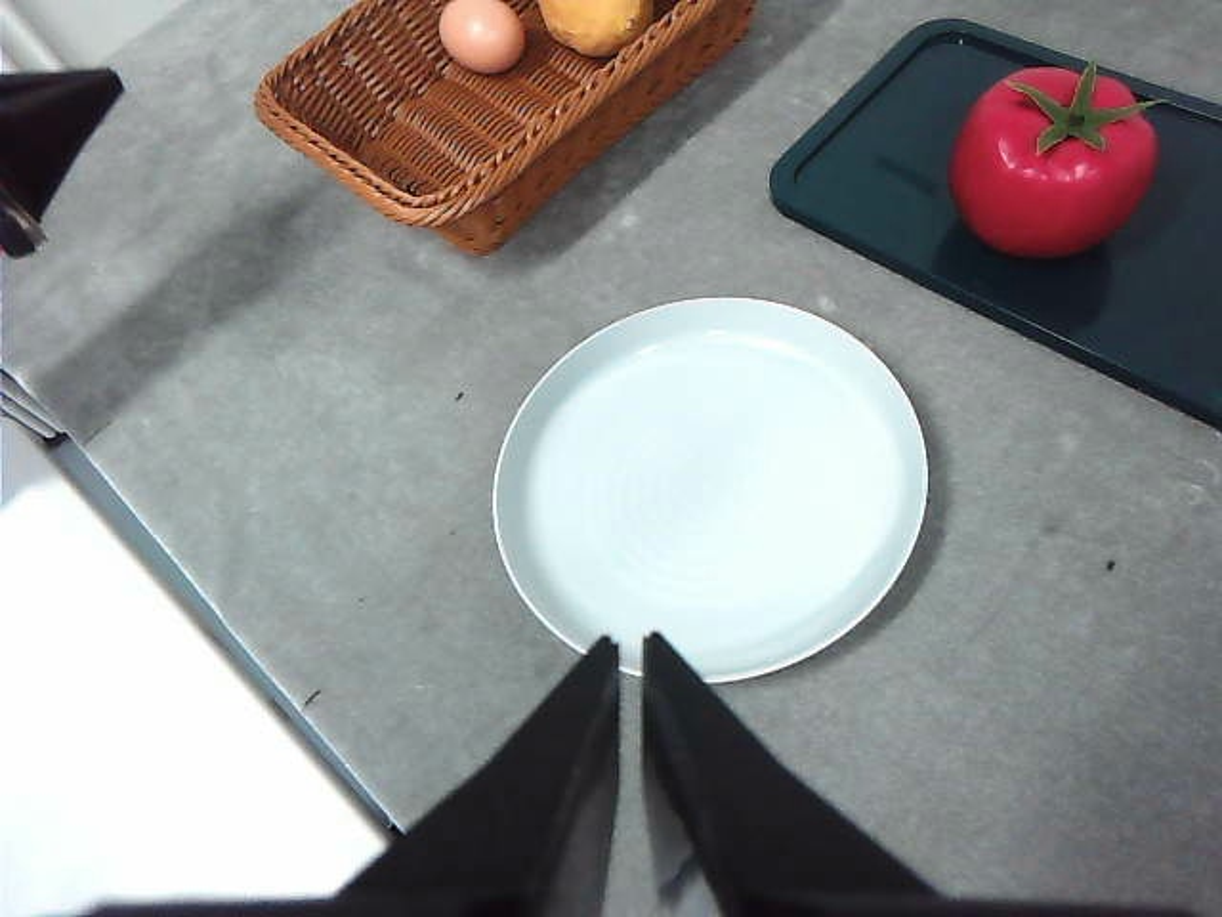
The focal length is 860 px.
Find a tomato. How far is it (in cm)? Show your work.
Location: (1051, 167)
Opposite edges: (1053, 67), (1053, 256)
Apparent size = 256 − 67 = 189 px
Actual size ≈ 7.9 cm
Distance from the camera = focal length × actual size / apparent size = 860 × 7.9 / 189 = 35.9 cm
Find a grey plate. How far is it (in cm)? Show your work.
Location: (575, 409)
Opposite edges: (504, 437), (917, 533)
Apparent size = √((917 − 504)² + (533 − 437)²) = 424 px
Actual size ≈ 18.5 cm
Distance from the camera = focal length × actual size / apparent size = 860 × 18.5 / 424 = 37.5 cm
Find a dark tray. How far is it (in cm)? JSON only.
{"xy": [898, 172], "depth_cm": 44.5}
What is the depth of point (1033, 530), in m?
0.343
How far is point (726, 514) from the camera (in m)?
0.371
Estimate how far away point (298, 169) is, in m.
0.560
